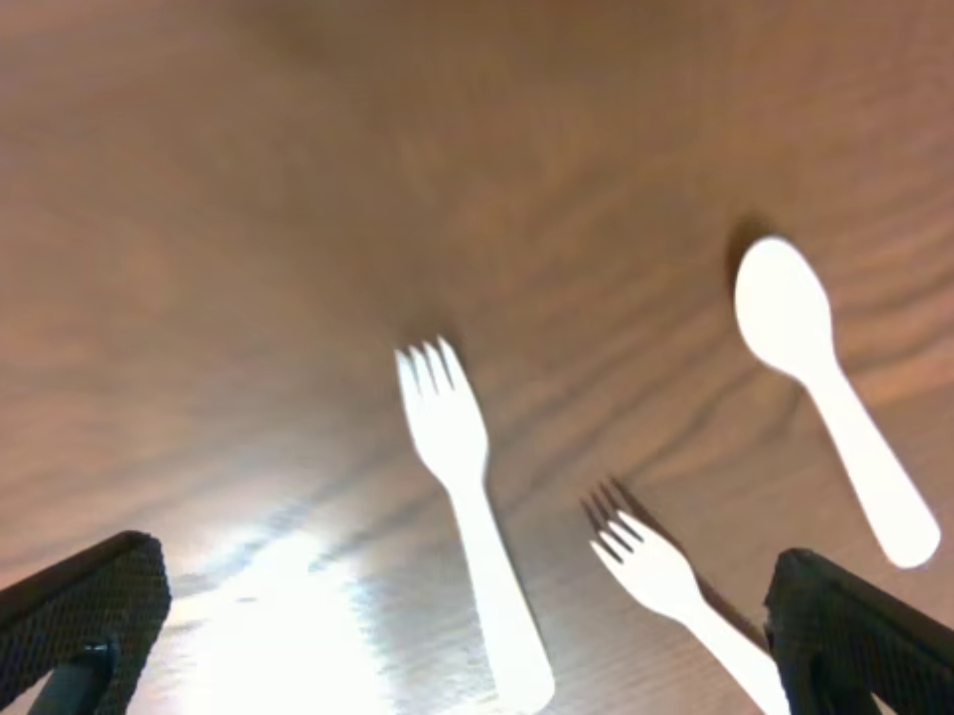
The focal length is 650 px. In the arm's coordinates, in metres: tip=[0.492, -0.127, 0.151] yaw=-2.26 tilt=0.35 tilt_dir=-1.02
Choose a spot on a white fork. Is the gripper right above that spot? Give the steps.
White fork: pixel (442, 410)
Going straight down, the gripper lands at: (415, 407)
Gap right in the image ~ 0.010 m
Gap up in the image ~ -0.001 m
Image right, in the arm's axes = (cos(yaw), sin(yaw)) = (cos(-2.26), sin(-2.26)) = (-0.636, -0.772)
Image up, in the arm's axes = (-sin(yaw), cos(yaw)) = (0.772, -0.636)
Move = gap right * image right + gap up * image up = 0.010 * (-0.636, -0.772) + (-0.001) * (0.772, -0.636) = (-0.007, -0.007) m
Goal = tip + move = (0.492, -0.127) + (-0.007, -0.007) = (0.485, -0.134) m
Length of the move = sqrt((-0.007)**2 + (-0.007)**2) = 0.010 m
Lined up (within 0.02 m)? 0.010 < 0.02, so yes
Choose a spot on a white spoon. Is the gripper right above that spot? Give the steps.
White spoon: pixel (782, 304)
Going straight down, the gripper lands at: (415, 407)
Gap right in the image ~ 0.145 m
Gap up in the image ~ 0.040 m
Image right, in the arm's axes = (cos(yaw), sin(yaw)) = (cos(-2.26), sin(-2.26)) = (-0.636, -0.772)
Image up, in the arm's axes = (-sin(yaw), cos(yaw)) = (0.772, -0.636)
Move = gap right * image right + gap up * image up = 0.145 * (-0.636, -0.772) + 0.040 * (0.772, -0.636) = (-0.061, -0.137) m
Goal = tip + move = (0.492, -0.127) + (-0.061, -0.137) = (0.431, -0.264) m
Length of the move = sqrt((-0.061)**2 + (-0.137)**2) = 0.150 m
Lined up (within 0.02 m)? 0.150 >= 0.02, so no
